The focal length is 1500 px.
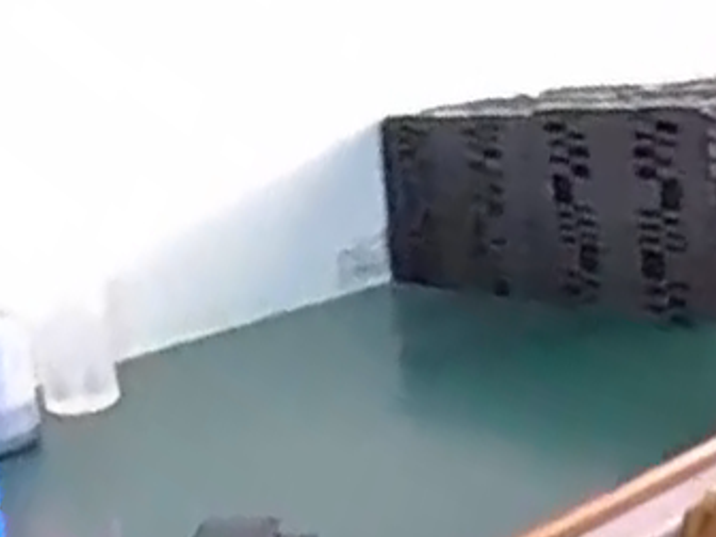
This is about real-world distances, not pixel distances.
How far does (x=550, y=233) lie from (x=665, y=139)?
0.16 metres

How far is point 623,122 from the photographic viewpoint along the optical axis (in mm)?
1291

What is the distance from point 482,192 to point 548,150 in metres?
0.10

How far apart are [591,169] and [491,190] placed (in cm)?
12.8

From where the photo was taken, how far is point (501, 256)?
1.42m

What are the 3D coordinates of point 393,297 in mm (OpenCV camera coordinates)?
(35, 29, 1496)

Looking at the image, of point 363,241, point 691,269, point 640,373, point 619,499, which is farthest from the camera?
point 363,241

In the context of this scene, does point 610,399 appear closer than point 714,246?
No

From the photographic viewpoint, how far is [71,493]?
3.706 feet

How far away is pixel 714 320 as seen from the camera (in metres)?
1.29

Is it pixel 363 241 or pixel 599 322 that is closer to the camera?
pixel 599 322

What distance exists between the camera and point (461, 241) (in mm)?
1461

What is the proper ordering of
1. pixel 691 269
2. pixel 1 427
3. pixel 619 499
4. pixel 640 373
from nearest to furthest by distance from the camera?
pixel 619 499, pixel 1 427, pixel 691 269, pixel 640 373

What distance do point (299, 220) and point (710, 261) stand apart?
0.56m

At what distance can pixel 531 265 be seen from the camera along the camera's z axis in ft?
4.56

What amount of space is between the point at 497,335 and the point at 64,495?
1.645 ft

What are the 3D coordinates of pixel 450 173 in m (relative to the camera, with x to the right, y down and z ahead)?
(0.087, -0.089, 1.438)

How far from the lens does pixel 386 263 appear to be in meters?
1.55

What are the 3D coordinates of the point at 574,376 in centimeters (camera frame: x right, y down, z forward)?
(20.3, 10.1, 142.0)

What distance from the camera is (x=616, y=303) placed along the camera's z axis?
4.368ft

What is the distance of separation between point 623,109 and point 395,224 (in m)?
0.29

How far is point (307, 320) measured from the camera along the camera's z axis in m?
1.46

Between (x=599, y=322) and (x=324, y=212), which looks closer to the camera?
(x=599, y=322)
